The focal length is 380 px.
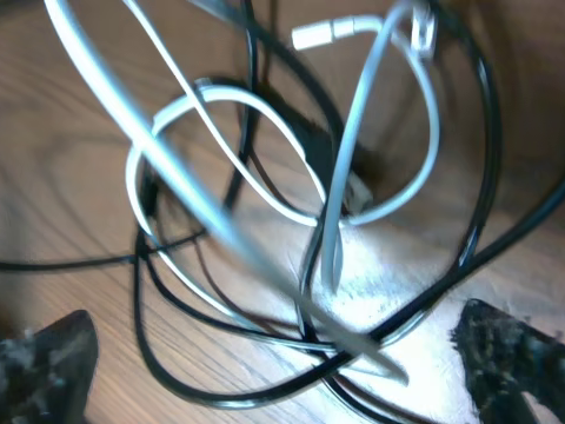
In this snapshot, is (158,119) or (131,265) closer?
(158,119)

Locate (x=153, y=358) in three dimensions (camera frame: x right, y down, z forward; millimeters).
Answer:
(-76, 86, 220)

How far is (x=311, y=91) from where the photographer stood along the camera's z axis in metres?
0.159

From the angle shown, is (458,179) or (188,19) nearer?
(458,179)

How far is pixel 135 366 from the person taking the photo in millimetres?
228

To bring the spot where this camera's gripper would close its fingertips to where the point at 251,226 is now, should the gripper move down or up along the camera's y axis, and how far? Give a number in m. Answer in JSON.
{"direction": "up", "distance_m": 0.028}

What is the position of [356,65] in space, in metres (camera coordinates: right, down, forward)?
(0.028, -0.057, 0.149)

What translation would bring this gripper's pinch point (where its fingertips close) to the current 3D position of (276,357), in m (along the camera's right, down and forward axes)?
(0.001, 0.034, 0.086)

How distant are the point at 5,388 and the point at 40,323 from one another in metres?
0.255

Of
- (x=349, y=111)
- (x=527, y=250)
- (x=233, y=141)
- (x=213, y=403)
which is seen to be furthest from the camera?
(x=213, y=403)

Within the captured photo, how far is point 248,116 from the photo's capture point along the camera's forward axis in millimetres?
171

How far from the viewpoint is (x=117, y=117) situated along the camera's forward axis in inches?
8.10

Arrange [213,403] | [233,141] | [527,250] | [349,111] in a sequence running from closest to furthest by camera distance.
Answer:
[527,250] < [349,111] < [233,141] < [213,403]

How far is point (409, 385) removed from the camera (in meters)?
0.153

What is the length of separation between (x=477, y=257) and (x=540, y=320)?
0.028m

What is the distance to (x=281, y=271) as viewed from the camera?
6.77 inches

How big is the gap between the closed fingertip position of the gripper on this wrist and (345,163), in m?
0.079

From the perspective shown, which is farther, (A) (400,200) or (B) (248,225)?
(B) (248,225)

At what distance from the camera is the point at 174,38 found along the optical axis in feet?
0.620

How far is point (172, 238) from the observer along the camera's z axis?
203 mm

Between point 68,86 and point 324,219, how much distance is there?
0.185 meters

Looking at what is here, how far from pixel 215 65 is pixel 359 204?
95 mm

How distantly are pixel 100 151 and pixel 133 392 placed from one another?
0.149 m

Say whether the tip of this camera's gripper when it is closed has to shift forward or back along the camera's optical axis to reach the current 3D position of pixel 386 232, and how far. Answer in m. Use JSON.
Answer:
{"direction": "forward", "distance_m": 0.056}

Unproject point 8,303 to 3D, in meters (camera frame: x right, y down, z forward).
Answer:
(-0.218, 0.073, 0.293)

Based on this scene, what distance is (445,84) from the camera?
136mm
